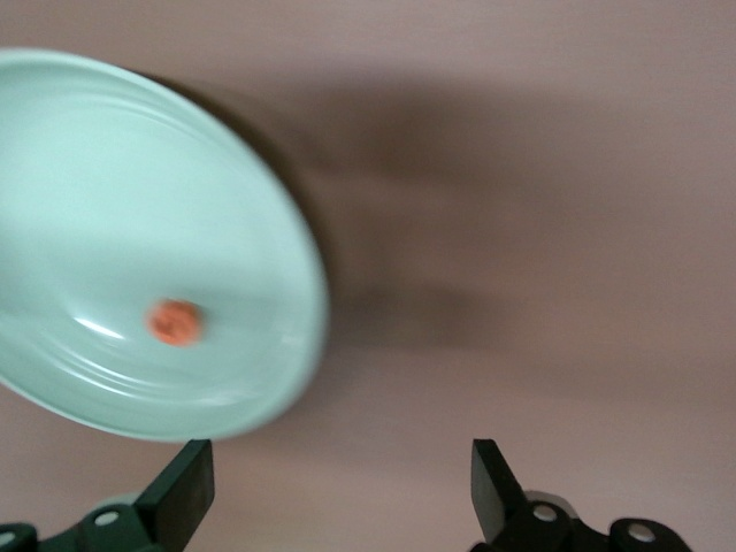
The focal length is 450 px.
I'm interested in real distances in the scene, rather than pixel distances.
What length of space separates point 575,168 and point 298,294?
0.14 meters

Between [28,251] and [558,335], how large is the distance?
0.27 meters

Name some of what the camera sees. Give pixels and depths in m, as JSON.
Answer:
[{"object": "green plate", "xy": [138, 207], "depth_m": 0.207}]

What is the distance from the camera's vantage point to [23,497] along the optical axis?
331mm

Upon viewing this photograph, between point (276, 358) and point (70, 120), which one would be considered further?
point (276, 358)

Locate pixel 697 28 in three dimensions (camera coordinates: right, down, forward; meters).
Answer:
(0.120, -0.093, 0.163)

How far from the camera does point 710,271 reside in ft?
0.68

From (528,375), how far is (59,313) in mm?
258

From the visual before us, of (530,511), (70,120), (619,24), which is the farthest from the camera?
(70,120)

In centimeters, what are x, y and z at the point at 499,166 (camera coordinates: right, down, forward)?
(5.5, -4.9, 19.1)

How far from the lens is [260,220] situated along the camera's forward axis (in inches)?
7.94

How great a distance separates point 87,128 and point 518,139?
0.600 feet

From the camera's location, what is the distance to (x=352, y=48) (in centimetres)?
17.4

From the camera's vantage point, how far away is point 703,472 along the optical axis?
27.1 cm

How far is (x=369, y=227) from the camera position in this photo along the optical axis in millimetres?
208

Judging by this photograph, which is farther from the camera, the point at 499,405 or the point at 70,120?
the point at 499,405

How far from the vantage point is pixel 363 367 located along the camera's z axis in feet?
0.82

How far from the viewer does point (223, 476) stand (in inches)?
11.98
